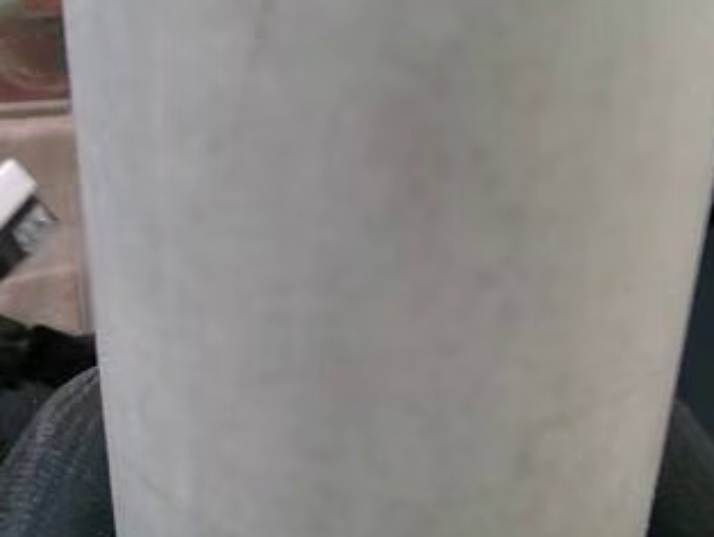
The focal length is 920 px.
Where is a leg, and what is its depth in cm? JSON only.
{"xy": [417, 269], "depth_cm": 5.0}
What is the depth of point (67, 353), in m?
0.363
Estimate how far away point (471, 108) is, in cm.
4.8
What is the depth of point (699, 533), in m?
0.064
